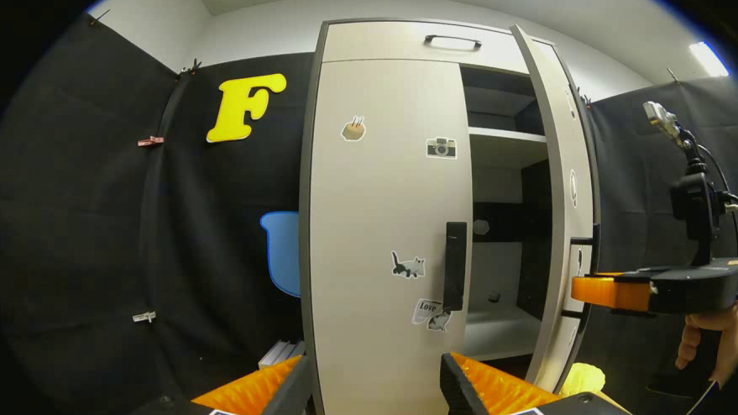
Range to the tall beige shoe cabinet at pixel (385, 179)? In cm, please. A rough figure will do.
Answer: Approximately 40 cm.
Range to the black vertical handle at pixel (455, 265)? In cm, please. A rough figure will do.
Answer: Approximately 35 cm.
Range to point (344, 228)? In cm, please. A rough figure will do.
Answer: Approximately 40 cm.
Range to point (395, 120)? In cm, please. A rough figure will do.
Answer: Approximately 41 cm.
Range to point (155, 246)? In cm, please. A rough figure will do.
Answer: Approximately 71 cm.
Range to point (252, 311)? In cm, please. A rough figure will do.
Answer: Approximately 78 cm.
